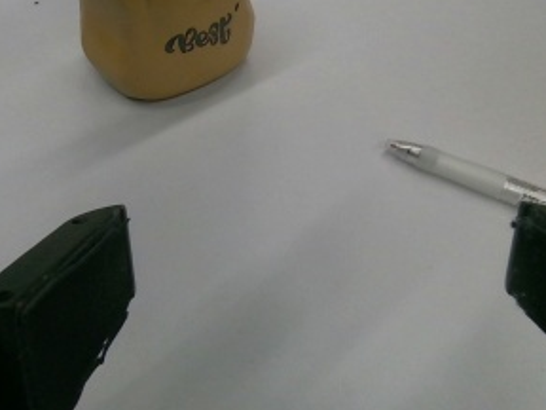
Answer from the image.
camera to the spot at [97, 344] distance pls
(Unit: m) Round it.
About 0.08 metres
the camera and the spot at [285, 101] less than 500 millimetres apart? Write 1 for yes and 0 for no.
1
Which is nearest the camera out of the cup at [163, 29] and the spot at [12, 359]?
The spot at [12, 359]
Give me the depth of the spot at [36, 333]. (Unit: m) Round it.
About 0.06 metres
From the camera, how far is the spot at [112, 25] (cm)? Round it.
About 17 centimetres
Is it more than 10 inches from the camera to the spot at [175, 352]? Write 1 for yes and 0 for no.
0
